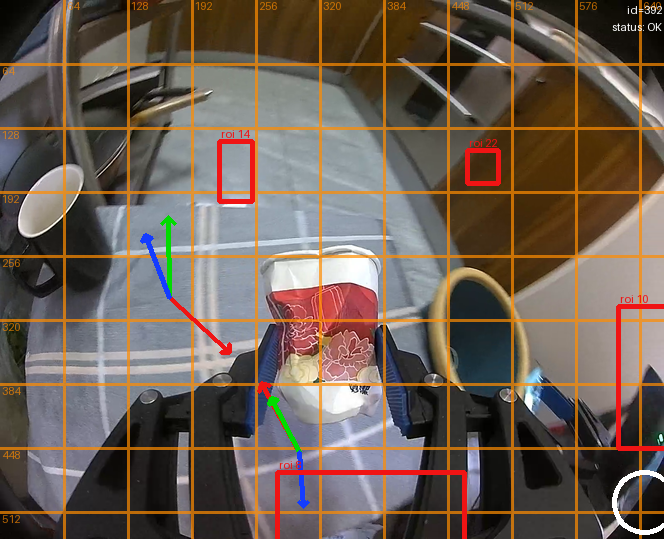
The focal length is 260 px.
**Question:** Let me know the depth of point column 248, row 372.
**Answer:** 0.081 meters

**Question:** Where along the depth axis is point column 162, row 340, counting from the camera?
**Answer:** 0.207 meters

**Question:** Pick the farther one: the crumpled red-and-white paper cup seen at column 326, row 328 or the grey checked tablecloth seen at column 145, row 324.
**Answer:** the grey checked tablecloth

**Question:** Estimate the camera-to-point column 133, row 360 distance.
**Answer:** 0.184 meters

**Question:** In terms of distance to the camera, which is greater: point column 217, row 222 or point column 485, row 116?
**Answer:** point column 485, row 116

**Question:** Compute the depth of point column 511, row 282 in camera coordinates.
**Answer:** 0.529 meters

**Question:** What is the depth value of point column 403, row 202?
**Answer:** 0.879 meters

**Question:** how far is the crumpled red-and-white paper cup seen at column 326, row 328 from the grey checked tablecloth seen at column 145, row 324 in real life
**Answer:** 0.212 meters

